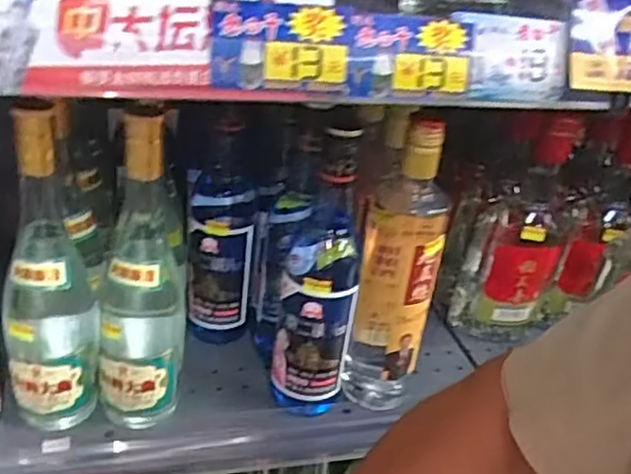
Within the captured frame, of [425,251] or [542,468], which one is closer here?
[542,468]

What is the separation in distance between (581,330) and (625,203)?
40.1 centimetres

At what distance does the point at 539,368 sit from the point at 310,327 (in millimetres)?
223

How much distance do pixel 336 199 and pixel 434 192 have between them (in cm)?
7.7

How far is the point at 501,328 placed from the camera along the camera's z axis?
0.73m

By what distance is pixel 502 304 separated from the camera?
0.70 metres

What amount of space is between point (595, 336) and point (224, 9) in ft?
0.88

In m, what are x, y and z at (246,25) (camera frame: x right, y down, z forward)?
(-0.041, -0.126, 0.389)

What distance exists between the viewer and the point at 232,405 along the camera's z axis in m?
0.60

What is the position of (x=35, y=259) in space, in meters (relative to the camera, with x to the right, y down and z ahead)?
(-0.215, 0.017, 0.494)

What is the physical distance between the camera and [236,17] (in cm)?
38.5

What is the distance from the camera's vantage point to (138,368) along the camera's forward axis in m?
0.52

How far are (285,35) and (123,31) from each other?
0.314ft

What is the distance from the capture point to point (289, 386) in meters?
0.58

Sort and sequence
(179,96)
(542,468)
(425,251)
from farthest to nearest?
(425,251) → (179,96) → (542,468)

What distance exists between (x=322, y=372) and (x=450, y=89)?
0.863 ft

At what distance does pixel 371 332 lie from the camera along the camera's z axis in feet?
2.13

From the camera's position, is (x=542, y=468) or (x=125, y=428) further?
(x=125, y=428)

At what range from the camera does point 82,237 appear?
546mm

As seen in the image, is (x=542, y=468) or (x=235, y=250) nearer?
(x=542, y=468)

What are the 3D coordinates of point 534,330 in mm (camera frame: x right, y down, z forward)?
(239, 103, 735)

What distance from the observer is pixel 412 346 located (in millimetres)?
587

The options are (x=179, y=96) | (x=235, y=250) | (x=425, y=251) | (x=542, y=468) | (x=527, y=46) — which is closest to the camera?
(x=542, y=468)
